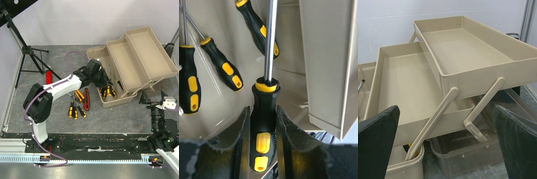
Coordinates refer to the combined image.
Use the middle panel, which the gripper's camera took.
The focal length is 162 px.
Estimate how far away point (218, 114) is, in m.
0.250
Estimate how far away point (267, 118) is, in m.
0.129
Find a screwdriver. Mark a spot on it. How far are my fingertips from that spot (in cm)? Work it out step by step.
Where the fingertips would meet: pixel (263, 110), depth ≈ 14.9 cm
Screwdriver: pixel (266, 87), depth ≈ 12.1 cm
Ahead = object depth − fingertip depth = 12.1 − 14.9 = -2.8 cm
Right of the fingertips ≈ 0.2 cm
Down from the fingertips ≈ -2.0 cm
Distance = √(ahead² + right² + down²) = √((-2.8)² + 0.2² + (-2.0)²) = 3.4 cm
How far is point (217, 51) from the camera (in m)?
0.204
